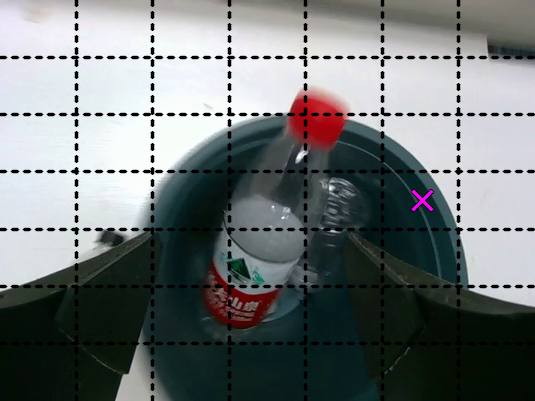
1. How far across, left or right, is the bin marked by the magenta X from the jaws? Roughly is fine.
right by 0.12 m
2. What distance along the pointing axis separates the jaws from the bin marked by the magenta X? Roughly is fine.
0.07 m
